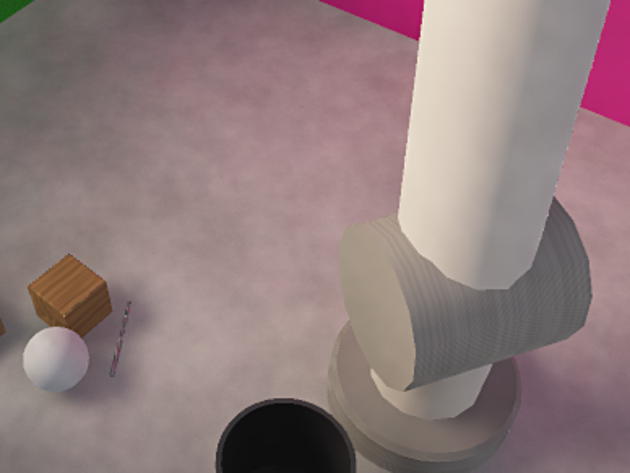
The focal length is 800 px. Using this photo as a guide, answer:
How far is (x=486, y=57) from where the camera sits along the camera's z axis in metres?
0.321

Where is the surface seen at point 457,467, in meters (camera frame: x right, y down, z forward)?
(0.086, 0.141, 0.499)

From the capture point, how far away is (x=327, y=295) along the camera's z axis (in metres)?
0.599

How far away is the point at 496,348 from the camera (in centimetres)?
42.3

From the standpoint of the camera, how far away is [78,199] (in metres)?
0.642

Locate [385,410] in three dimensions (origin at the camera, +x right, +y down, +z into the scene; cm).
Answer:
(4.3, 10.8, 50.3)

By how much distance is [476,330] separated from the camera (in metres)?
0.408

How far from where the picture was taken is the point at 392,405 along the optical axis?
1.658 feet

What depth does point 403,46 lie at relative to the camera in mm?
797

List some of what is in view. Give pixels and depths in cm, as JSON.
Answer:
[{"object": "block", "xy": [70, 296], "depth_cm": 53.4}, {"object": "ball", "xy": [56, 360], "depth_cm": 50.1}]

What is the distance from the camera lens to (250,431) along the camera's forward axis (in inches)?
18.03
